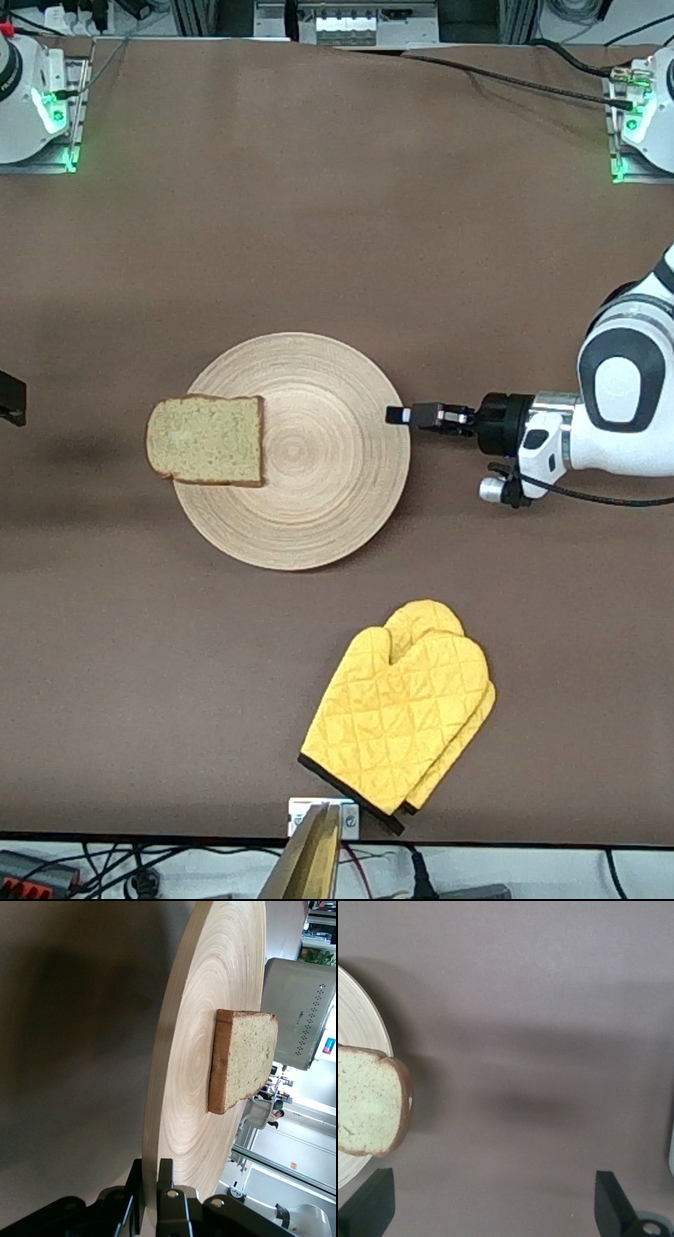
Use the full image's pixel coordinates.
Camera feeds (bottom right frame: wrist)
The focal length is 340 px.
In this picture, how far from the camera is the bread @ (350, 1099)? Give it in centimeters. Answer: ~42.1 centimeters
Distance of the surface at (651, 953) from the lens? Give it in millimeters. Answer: ~370 millimeters
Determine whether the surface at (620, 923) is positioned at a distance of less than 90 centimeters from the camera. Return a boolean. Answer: true
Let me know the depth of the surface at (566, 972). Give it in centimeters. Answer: ~39.0 centimeters
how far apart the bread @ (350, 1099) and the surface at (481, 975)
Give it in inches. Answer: ~8.5 inches
